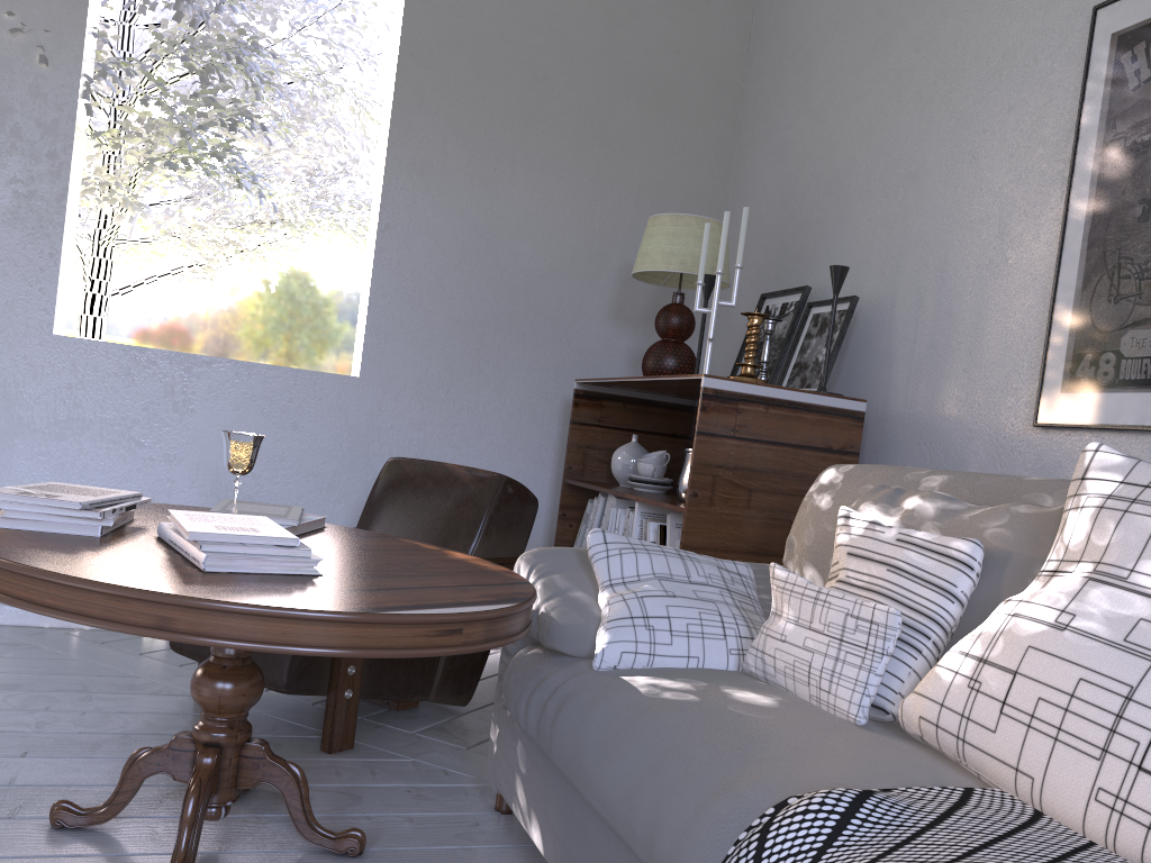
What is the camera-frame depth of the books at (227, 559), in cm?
133.5
